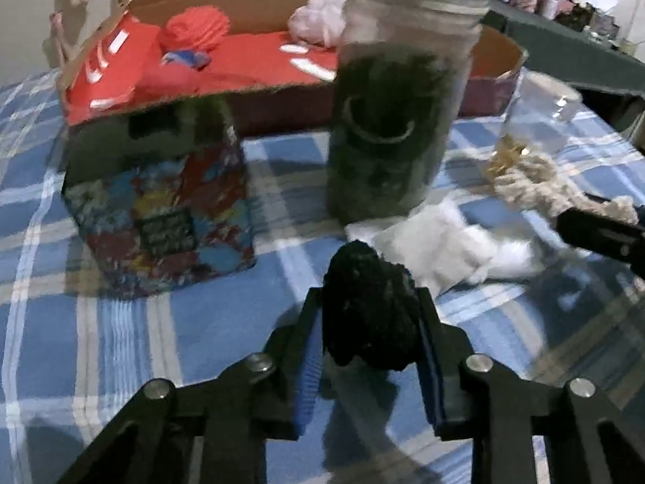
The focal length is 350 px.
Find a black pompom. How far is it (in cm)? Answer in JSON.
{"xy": [368, 293], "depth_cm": 10.1}
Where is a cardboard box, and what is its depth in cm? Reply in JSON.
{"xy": [160, 211], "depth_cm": 10.8}
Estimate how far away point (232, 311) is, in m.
0.133
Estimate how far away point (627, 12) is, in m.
1.246
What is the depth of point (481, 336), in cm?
14.2
